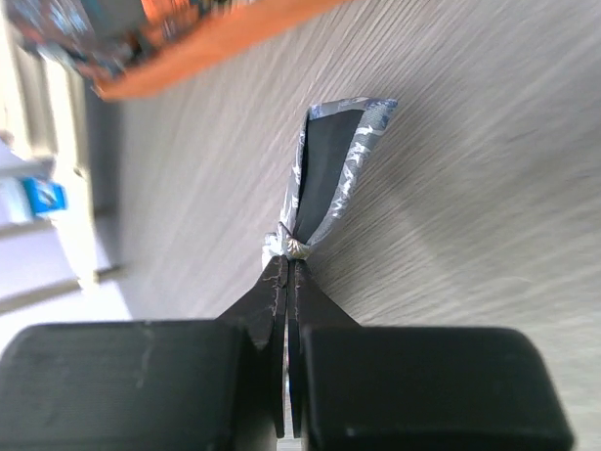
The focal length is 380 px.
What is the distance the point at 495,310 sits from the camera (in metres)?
0.174

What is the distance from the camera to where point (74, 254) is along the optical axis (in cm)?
63.4

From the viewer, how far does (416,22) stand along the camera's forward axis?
0.166 metres

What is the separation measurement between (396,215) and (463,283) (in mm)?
47

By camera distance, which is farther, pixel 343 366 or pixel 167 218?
pixel 167 218

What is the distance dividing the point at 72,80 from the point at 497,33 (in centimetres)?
41.4

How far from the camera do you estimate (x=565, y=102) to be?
0.133 m

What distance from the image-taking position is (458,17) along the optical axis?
153 millimetres

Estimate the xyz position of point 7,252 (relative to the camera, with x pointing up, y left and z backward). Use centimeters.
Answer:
(-5.3, 57.3, -73.5)

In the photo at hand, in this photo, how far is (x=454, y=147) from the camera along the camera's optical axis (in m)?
0.168

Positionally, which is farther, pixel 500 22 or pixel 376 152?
pixel 376 152

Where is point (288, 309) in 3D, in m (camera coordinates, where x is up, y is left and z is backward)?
(-0.021, 0.003, -0.096)

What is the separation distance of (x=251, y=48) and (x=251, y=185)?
0.097 meters

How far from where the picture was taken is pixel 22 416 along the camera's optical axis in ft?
0.099

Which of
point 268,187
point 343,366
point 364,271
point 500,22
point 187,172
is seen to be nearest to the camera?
point 343,366

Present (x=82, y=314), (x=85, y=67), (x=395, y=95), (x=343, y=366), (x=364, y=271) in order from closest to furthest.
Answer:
(x=343, y=366) → (x=395, y=95) → (x=364, y=271) → (x=85, y=67) → (x=82, y=314)

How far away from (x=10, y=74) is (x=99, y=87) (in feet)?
0.278

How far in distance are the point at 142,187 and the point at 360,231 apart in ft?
1.171

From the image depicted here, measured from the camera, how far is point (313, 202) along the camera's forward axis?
0.143 metres

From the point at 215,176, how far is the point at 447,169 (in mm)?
216

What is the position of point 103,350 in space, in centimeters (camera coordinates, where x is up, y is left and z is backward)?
(-1.1, 1.7, -3.4)

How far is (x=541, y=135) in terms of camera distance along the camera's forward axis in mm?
142

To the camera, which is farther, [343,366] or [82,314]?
[82,314]
